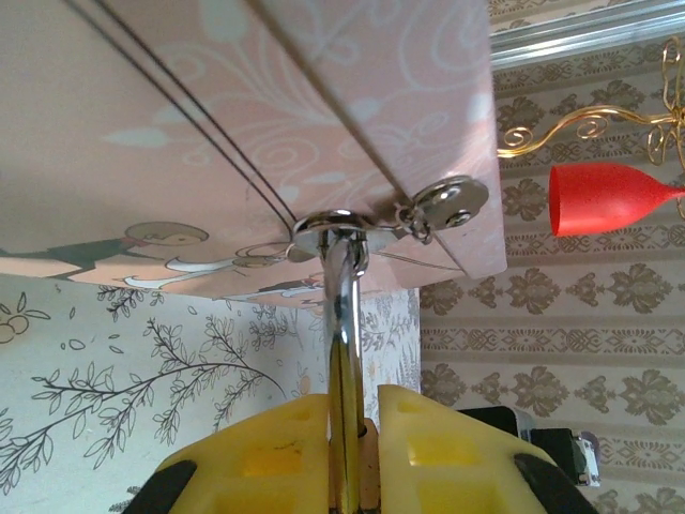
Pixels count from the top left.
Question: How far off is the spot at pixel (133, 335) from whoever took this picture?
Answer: ~14.3 centimetres

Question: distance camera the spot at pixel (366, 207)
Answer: ~8.0 centimetres

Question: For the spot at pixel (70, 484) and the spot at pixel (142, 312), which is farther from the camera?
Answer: The spot at pixel (142, 312)

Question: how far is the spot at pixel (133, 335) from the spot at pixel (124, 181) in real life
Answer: ~9.6 centimetres

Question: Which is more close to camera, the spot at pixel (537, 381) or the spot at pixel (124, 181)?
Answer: The spot at pixel (124, 181)

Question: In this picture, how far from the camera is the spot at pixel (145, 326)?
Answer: ~14.7 centimetres

